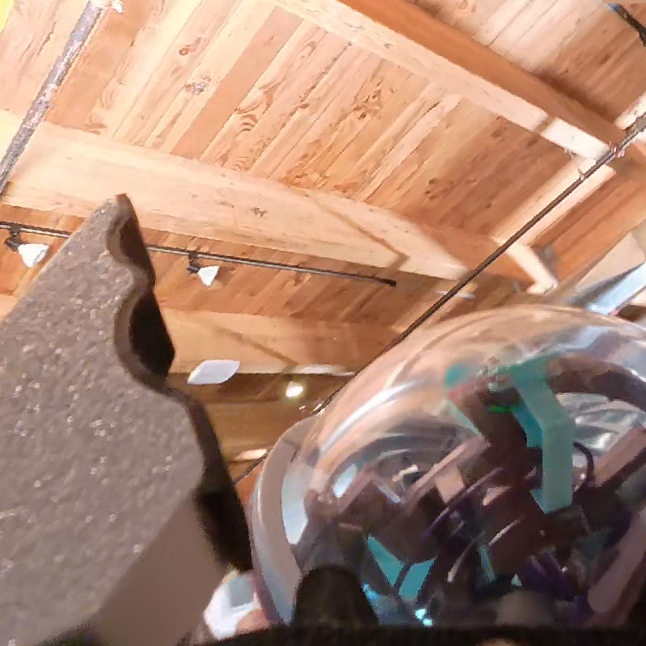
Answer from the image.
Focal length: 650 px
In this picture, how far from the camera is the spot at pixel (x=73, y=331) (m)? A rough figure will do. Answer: 0.1 m
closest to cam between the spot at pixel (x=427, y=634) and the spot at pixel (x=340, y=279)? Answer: the spot at pixel (x=427, y=634)
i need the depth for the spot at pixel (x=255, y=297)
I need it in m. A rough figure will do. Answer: 4.6 m
